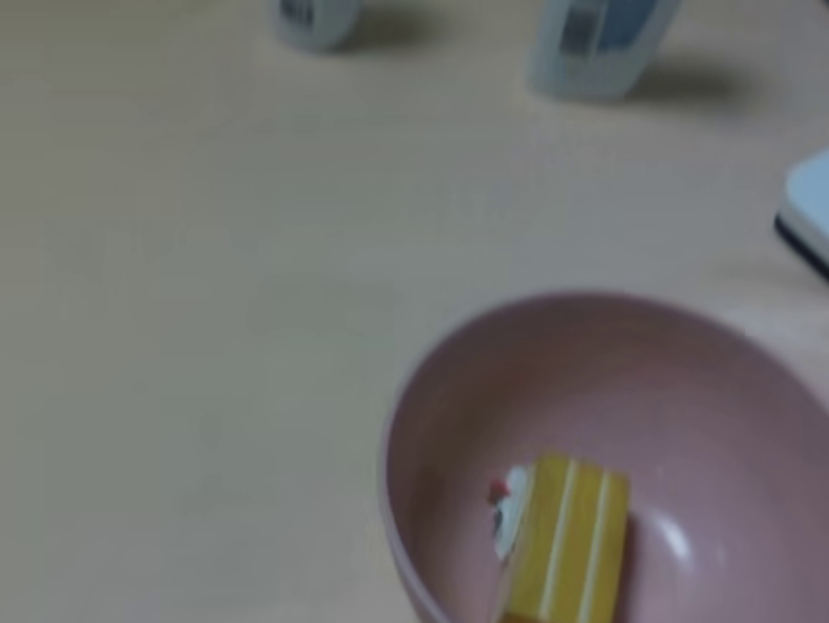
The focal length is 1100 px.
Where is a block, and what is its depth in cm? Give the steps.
Location: (561, 558)
Endpoints: (498, 557), (620, 571)
Apparent size = √((620 - 498)² + (571 - 557)²) = 123 px
Physical size ≈ 4.0 cm
Distance from the camera = focal length × physical size / apparent size = 1100 × 4.0 / 123 = 35.8 cm
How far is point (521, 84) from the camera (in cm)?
56.3
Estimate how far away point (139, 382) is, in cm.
45.6
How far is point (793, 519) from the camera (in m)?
0.37
